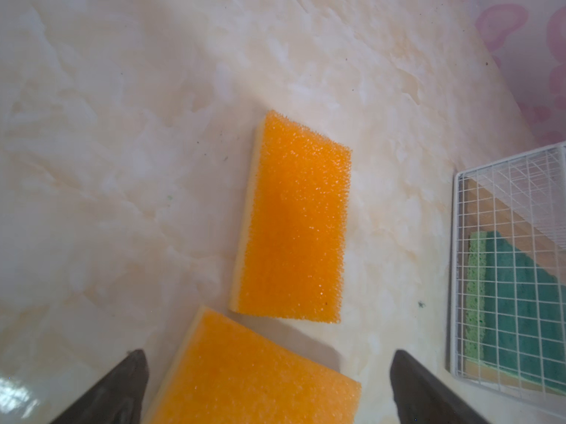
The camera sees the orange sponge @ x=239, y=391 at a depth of 12.7 cm.
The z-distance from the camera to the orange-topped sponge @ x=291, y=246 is 15.1 cm.
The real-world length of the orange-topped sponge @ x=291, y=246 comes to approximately 11.4 cm.
